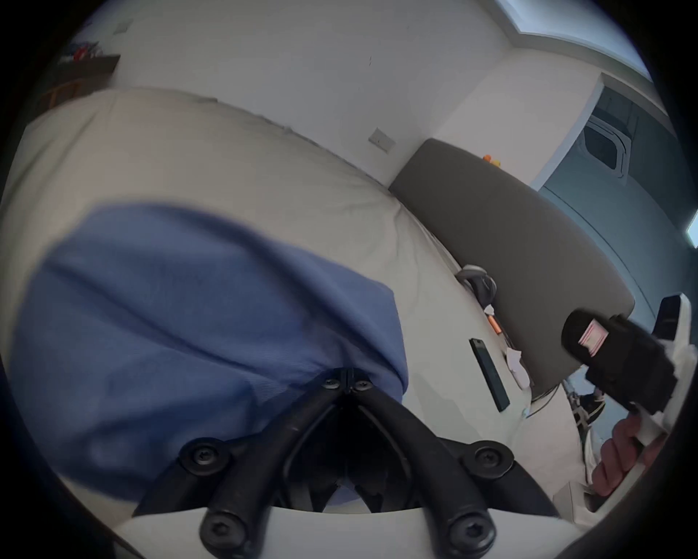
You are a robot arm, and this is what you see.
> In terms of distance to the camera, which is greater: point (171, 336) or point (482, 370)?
That's point (482, 370).
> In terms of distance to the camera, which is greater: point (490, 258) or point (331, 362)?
That's point (490, 258).
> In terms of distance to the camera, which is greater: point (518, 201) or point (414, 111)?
That's point (414, 111).
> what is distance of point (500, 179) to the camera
It's roughly 704mm from the lens.
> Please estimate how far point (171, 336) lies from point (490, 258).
The distance is about 925mm.
